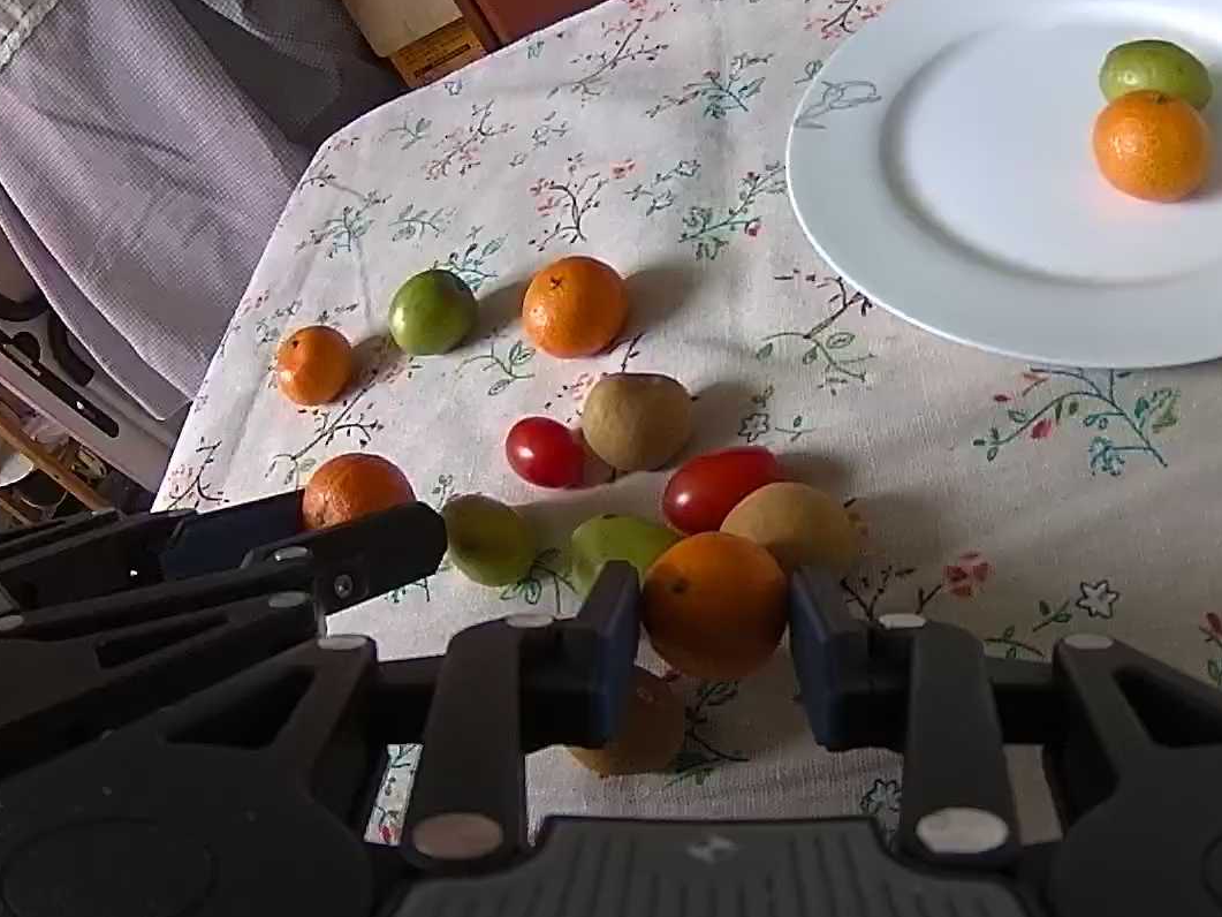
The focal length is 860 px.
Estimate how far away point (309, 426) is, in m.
0.31
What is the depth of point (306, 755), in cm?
6.4
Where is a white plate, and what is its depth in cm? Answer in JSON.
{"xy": [947, 181], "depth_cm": 25.5}
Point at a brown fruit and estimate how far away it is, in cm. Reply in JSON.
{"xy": [652, 733], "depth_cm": 17.1}
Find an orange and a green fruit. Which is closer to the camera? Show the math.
Orange: at (1152, 145), depth ≈ 20.4 cm
Green fruit: at (434, 307), depth ≈ 29.2 cm
Comparison: 20.4 < 29.2
Answer: orange
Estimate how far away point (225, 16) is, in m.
0.51
